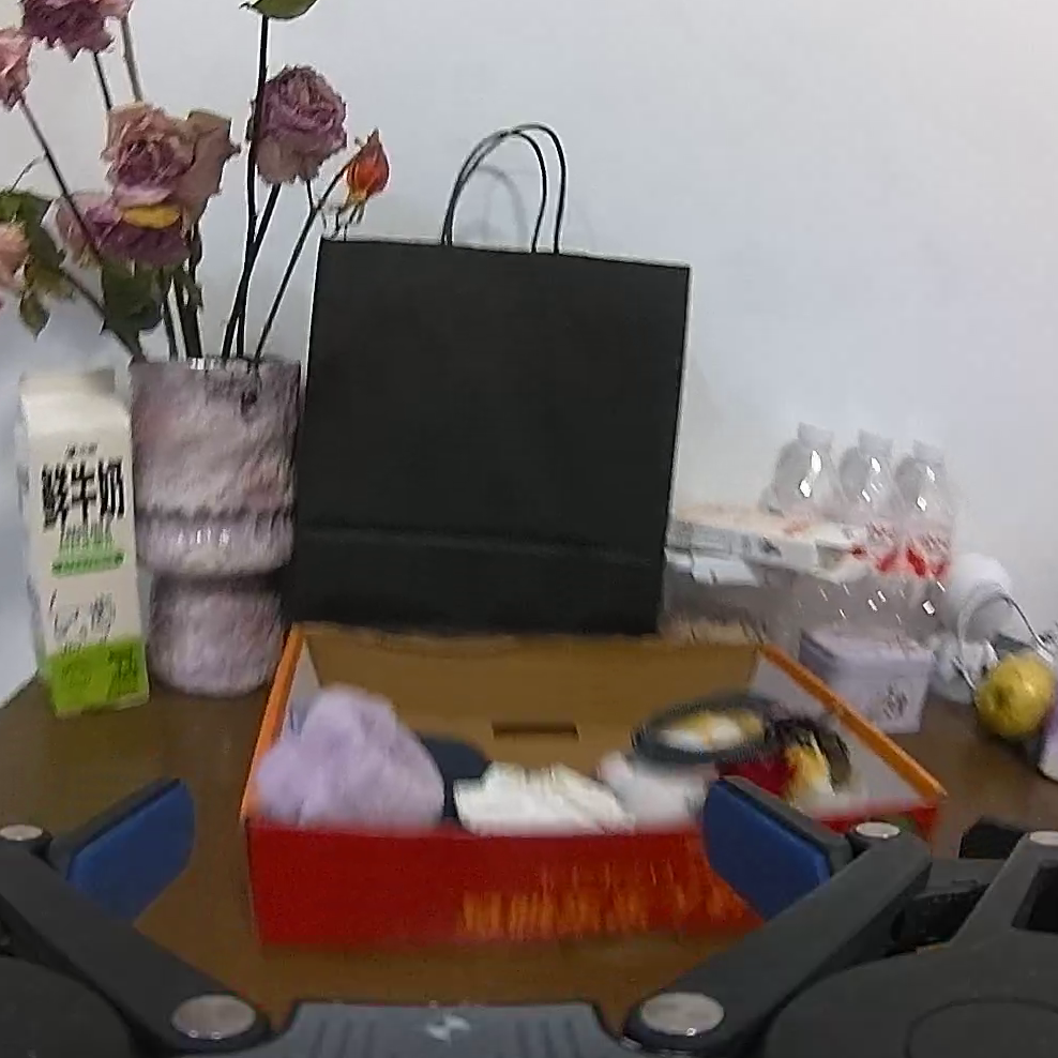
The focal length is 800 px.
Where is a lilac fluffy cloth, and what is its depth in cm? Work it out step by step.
Location: (354, 769)
Edges: (349, 828), (353, 689)
Apparent span = √((353 - 349)² + (828 - 689)²) = 139 px
True span ≈ 5.4 cm
Depth = focal length × true span / apparent span = 800 × 5.4 / 139 = 31.1 cm
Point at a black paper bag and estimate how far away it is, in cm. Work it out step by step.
Location: (492, 402)
Edges: (301, 424), (672, 456)
Apparent span = √((672 - 301)² + (456 - 424)²) = 372 px
True span ≈ 24.9 cm
Depth = focal length × true span / apparent span = 800 × 24.9 / 372 = 53.5 cm
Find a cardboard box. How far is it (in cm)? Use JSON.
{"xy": [533, 701], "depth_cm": 53.4}
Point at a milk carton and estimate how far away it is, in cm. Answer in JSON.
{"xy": [75, 421], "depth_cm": 47.3}
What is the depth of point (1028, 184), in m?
0.564
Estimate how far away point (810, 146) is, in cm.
56.5
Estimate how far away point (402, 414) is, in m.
0.519
